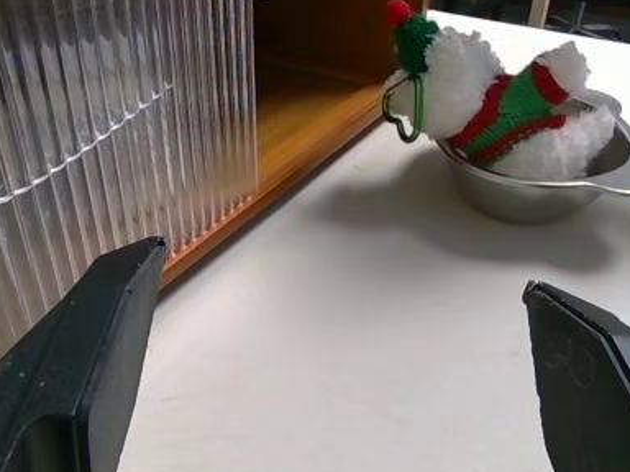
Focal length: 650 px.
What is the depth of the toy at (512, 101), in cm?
36.4
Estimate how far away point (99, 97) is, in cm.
23.9
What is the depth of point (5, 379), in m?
0.070
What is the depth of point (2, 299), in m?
0.229
